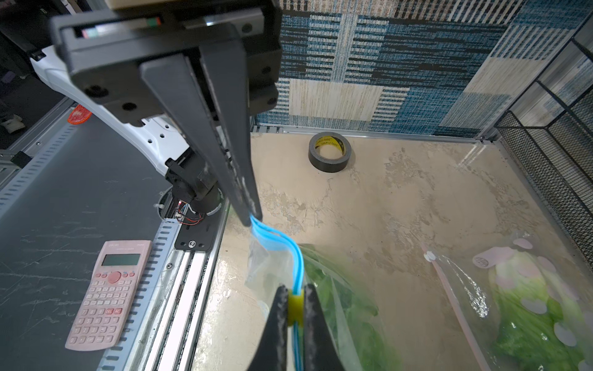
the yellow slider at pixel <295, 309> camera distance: 8.8 centimeters
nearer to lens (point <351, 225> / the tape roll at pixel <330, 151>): point <351, 225>
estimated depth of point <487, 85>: 54.1 centimeters
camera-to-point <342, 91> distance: 58.1 centimeters
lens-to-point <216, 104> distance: 10.6 centimeters
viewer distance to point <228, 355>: 31.9 centimeters
